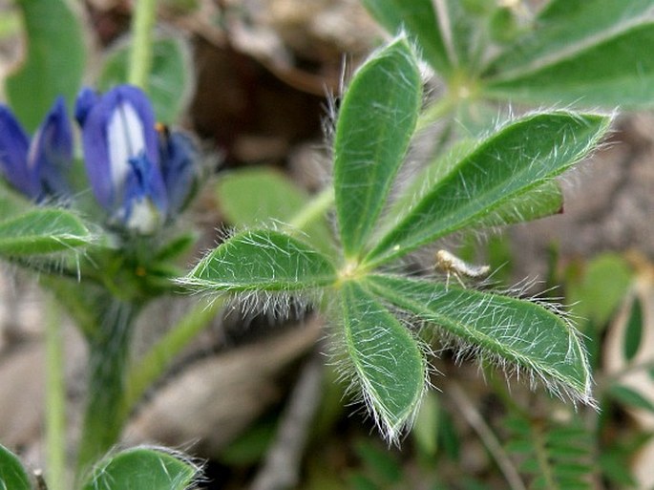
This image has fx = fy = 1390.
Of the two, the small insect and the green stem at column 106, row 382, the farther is the green stem.
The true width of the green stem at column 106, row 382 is 5 millimeters.
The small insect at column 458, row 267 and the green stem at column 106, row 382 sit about 59 millimeters from each other.
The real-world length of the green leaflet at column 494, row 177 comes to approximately 29 millimeters.
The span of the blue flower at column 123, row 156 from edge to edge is 9 millimeters.
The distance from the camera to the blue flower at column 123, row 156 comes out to 167 millimeters.
